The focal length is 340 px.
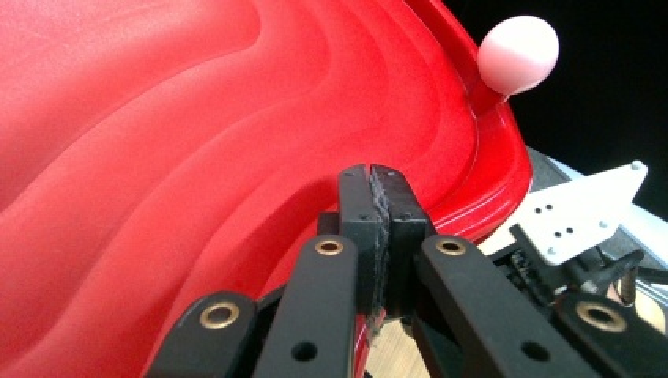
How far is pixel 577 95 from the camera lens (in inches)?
30.08

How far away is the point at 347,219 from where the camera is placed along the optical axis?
81mm

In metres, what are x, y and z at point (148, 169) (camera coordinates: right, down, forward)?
(-0.063, -0.007, 0.116)

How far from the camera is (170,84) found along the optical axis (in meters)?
0.130

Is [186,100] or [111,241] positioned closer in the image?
[111,241]

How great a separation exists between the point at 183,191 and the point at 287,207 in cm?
3.7

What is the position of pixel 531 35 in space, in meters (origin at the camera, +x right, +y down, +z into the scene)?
(0.086, -0.067, 0.148)

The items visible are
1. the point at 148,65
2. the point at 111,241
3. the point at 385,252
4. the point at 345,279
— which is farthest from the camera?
the point at 148,65

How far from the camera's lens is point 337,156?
148 millimetres

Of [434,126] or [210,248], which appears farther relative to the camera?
[434,126]

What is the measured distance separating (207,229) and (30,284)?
0.048 metres

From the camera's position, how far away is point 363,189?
97 mm

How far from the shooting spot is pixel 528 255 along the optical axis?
8.86 inches

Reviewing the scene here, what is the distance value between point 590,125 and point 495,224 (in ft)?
2.782

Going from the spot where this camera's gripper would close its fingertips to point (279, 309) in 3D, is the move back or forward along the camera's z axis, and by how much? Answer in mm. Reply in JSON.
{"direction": "back", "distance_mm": 54}

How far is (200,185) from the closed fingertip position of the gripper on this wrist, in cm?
5.8

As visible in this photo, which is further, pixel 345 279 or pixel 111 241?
pixel 111 241

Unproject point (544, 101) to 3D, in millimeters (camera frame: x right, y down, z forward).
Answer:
(512, -214, 828)

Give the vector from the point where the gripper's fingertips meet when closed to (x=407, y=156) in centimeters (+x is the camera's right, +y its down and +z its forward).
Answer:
(2.5, -1.7, 5.1)

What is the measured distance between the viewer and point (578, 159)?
0.843 metres

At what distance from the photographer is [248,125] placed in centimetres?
13.8

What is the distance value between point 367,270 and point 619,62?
86.1cm

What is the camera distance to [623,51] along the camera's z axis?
26.05 inches

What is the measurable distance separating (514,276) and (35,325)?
26.6 centimetres

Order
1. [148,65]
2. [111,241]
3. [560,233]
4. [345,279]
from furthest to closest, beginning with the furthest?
1. [560,233]
2. [148,65]
3. [111,241]
4. [345,279]

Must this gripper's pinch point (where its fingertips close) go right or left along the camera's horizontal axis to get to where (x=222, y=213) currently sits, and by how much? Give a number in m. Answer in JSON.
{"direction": "left", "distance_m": 0.049}

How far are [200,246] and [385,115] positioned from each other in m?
0.105
